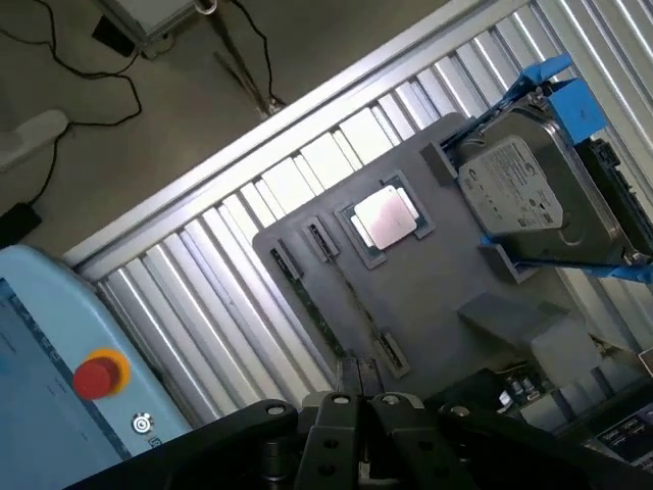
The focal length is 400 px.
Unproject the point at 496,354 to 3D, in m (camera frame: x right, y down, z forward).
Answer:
(0.144, 0.089, 0.338)

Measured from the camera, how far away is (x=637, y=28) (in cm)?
34.3

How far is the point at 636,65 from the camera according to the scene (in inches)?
13.49

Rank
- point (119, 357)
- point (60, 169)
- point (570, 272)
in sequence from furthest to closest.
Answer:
point (60, 169)
point (570, 272)
point (119, 357)

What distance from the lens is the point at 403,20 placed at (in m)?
1.152

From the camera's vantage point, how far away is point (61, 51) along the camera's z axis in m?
1.198

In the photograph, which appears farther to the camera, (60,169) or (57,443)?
(60,169)

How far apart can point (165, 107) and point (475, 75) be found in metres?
1.083

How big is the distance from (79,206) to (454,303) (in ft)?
4.046

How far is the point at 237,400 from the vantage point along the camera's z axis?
353 mm

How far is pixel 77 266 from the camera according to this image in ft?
1.154

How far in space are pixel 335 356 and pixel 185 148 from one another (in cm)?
103.0

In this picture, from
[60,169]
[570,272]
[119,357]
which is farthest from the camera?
[60,169]

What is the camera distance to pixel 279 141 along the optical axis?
0.346m

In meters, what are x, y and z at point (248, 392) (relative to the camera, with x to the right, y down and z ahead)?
(-0.067, 0.125, 0.350)

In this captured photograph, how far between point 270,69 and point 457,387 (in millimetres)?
1094

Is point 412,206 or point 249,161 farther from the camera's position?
point 249,161

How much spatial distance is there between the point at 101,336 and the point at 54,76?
1251 millimetres

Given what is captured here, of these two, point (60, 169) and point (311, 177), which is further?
point (60, 169)

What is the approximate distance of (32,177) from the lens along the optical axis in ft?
3.977

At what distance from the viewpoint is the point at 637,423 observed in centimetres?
31.8

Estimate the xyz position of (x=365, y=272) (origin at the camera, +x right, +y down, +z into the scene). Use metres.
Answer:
(0.034, 0.019, 0.338)

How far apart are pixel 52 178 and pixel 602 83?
1.377m
